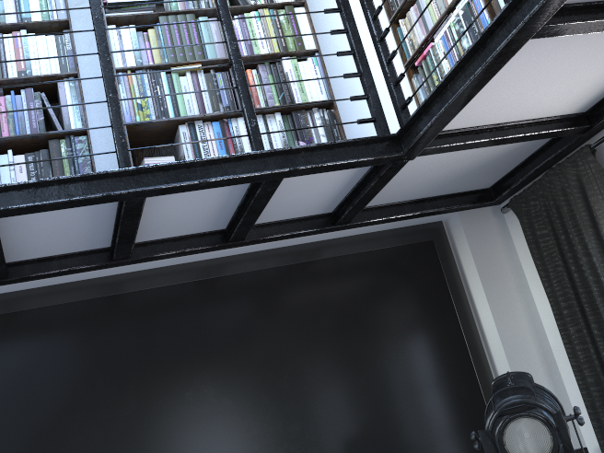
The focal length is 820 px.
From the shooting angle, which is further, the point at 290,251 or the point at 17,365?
the point at 290,251

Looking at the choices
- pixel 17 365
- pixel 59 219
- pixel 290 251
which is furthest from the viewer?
pixel 290 251

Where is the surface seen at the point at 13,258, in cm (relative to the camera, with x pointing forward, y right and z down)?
(346, -124, 14)

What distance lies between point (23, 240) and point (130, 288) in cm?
66

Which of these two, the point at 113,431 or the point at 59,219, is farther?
the point at 113,431

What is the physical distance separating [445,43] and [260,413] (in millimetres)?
1987

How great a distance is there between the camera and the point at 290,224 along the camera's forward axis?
12.9ft

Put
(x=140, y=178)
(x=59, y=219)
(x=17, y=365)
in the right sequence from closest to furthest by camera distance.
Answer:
(x=140, y=178)
(x=59, y=219)
(x=17, y=365)

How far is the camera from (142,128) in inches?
145

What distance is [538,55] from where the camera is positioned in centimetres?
278

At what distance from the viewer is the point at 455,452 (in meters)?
3.97

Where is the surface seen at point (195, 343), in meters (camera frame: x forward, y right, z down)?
(3.80, -0.49, 0.54)

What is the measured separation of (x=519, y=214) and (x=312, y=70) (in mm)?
1226

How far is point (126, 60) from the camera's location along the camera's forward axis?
12.3 feet

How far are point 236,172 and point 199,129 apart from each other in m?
0.82

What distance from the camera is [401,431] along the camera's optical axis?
3.93m

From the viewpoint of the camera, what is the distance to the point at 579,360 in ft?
12.2

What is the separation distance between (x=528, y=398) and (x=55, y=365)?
1972 mm

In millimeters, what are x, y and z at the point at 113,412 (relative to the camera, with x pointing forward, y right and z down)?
(3611, -825, 808)

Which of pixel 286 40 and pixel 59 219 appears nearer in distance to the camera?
pixel 59 219

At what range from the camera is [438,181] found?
12.9 feet

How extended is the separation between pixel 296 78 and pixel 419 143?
1.06 m

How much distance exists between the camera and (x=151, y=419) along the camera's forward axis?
364 cm
